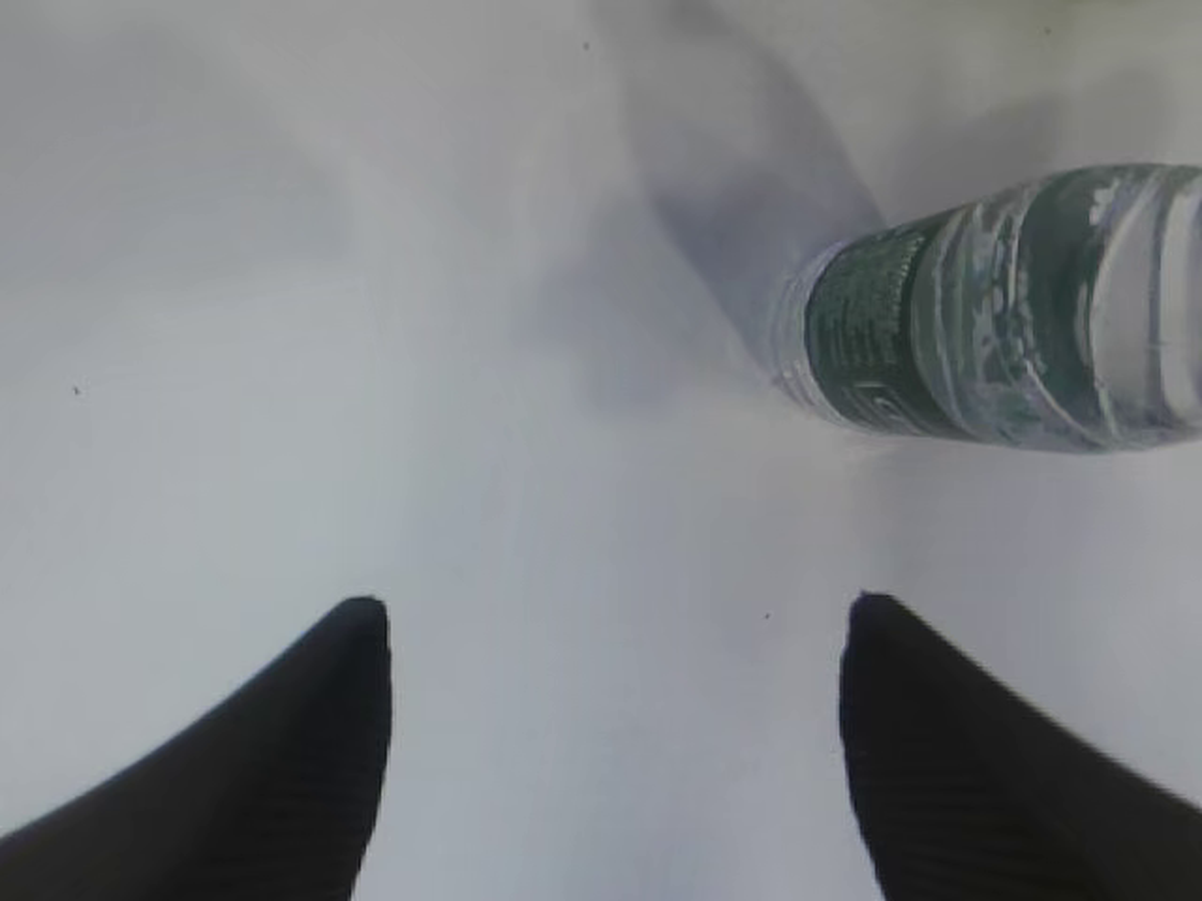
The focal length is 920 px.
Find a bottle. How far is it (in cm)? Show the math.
Pixel: (1028, 318)
Opposite edges: (986, 199), (986, 442)
Span in the image = 442 − 199 = 243 px
Real span ≈ 5.0 cm
Distance = focal length × real span / span in the image = 920 × 5.0 / 243 = 18.9 cm
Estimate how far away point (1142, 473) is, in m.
0.307
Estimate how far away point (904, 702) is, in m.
0.099
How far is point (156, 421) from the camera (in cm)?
24.1
